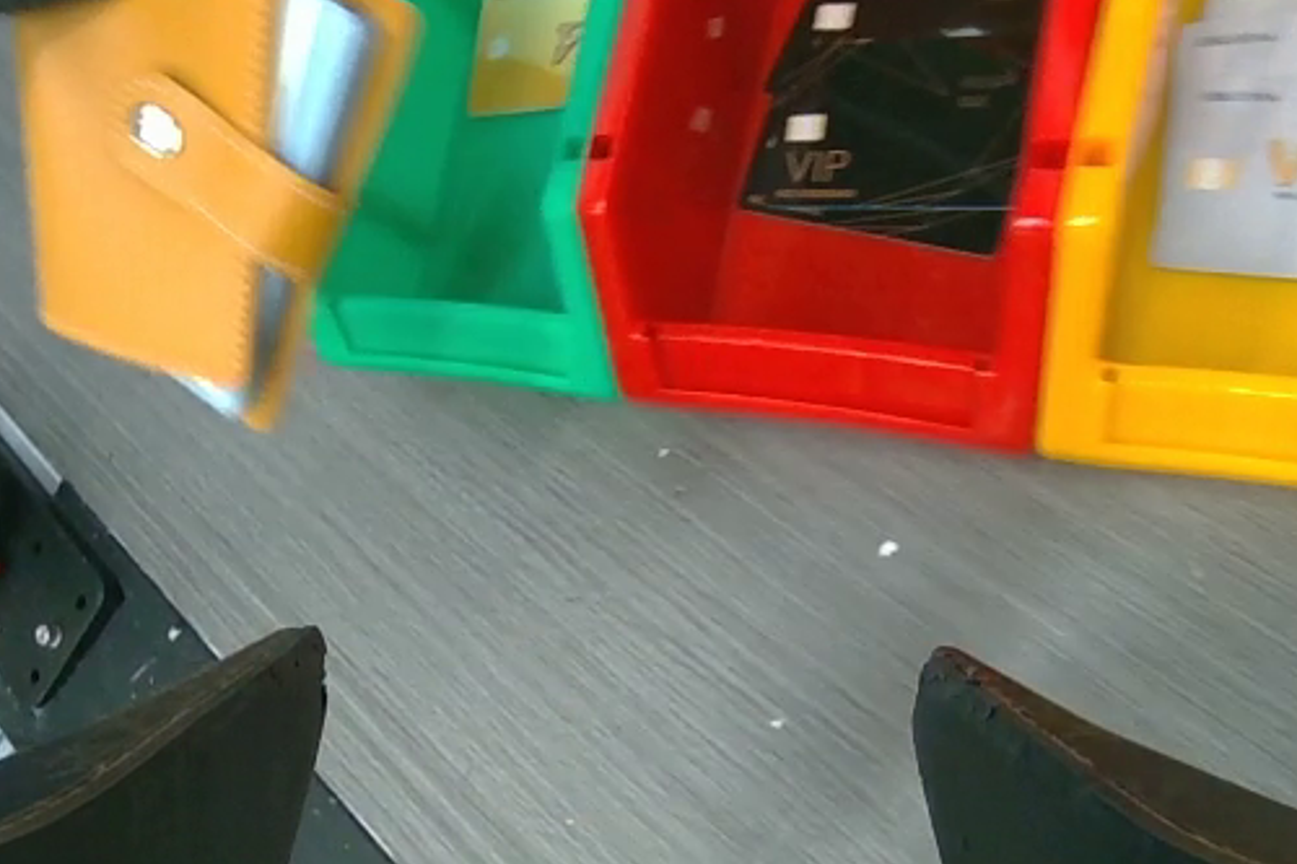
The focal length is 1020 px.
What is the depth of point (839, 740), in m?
0.30
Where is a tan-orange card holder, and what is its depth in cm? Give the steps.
Position in the image: (164, 203)
Opposite edges: (19, 79), (352, 204)
Apparent size = √((352 - 19)² + (204 - 79)²) = 356 px
True size ≈ 7.7 cm
Distance from the camera = focal length × true size / apparent size = 1020 × 7.7 / 356 = 22.1 cm
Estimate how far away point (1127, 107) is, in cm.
21.3
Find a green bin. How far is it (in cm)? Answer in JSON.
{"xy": [457, 276], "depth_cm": 37.6}
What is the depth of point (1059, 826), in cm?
9.9
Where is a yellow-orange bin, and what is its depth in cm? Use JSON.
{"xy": [1264, 380], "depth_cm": 22.7}
